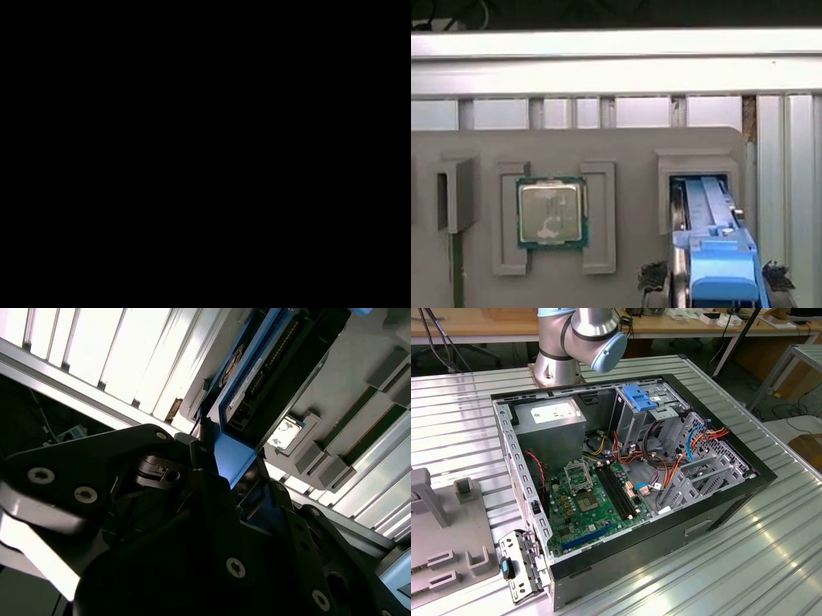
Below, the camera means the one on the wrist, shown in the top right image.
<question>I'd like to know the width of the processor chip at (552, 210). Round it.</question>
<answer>4 centimetres</answer>
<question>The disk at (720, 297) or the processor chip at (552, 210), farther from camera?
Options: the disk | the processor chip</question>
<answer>the processor chip</answer>
